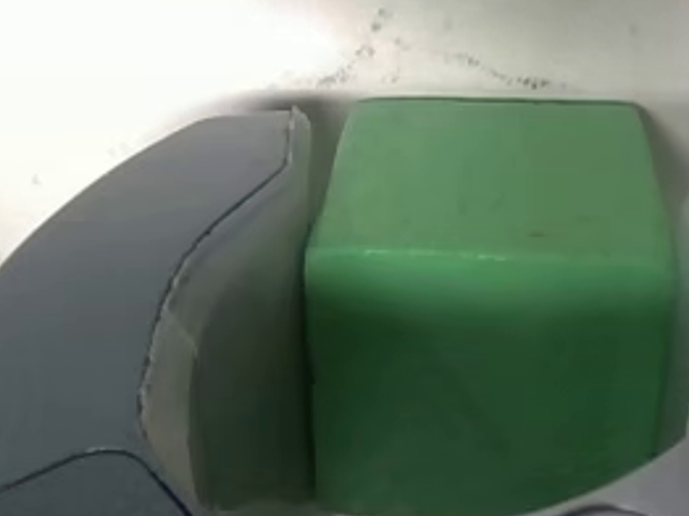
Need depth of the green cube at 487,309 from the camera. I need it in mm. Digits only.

112

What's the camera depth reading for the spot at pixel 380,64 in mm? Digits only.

145

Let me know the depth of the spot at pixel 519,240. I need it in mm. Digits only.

112

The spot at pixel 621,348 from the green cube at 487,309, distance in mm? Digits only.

15

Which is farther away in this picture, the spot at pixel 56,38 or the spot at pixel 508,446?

spot at pixel 56,38

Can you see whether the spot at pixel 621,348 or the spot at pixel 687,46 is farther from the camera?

spot at pixel 687,46

